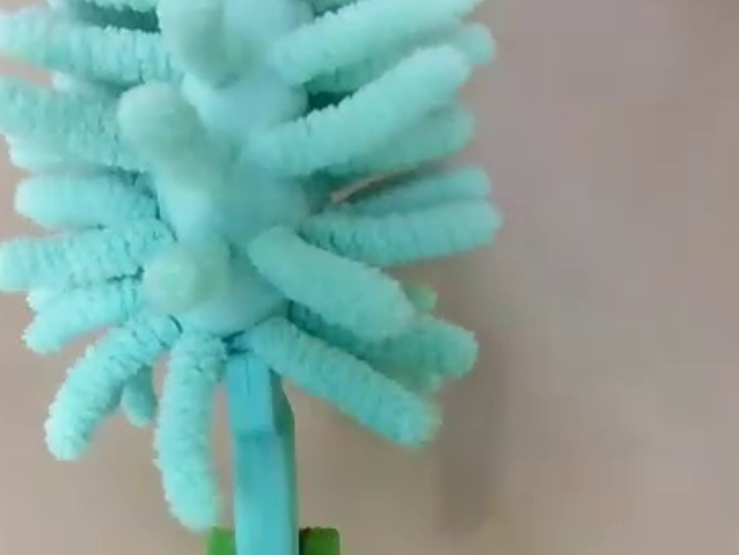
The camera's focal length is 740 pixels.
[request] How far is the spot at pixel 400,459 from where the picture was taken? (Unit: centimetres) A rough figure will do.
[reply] Estimated at 25 centimetres.
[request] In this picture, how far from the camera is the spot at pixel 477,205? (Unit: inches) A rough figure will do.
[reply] I'd say 4 inches.
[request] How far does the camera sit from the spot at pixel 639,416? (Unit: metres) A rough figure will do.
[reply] Approximately 0.24 metres.
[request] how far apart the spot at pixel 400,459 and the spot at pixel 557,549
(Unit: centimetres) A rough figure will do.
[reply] roughly 7 centimetres
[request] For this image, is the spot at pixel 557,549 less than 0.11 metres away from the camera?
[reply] no
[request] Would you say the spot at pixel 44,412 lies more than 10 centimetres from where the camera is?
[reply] yes
